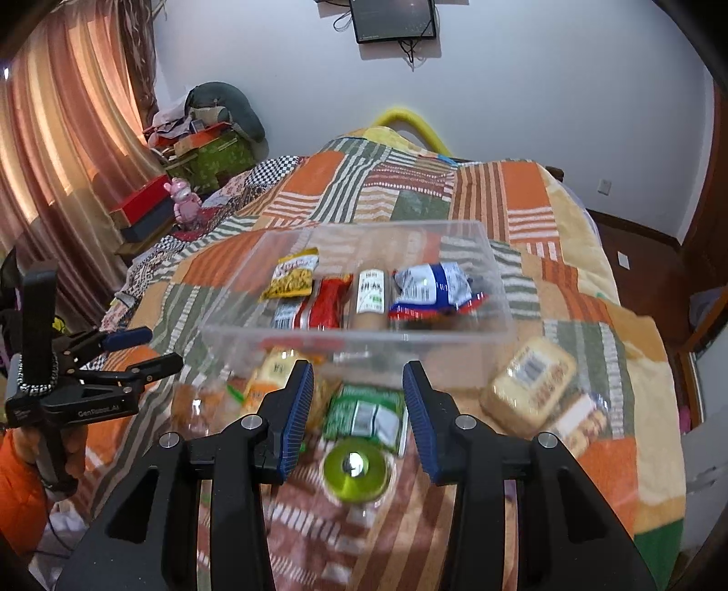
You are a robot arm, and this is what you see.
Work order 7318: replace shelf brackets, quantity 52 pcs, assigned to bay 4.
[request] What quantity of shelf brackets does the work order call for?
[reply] 52 pcs
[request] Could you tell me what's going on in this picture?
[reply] A gripper is held over a bed with a patterned cover, where a clear plastic bin and various packaged snacks are laid out, while someone at the left holds another gripper.
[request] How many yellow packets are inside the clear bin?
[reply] There is one yellow packet in the bin.
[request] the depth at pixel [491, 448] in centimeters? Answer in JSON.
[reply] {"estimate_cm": 6.1}
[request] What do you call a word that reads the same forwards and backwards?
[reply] A word that reads the same both ways is called a palindrome.
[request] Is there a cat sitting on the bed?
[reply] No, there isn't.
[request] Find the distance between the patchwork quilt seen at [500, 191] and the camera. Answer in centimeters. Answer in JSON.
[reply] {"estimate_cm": 53.1}
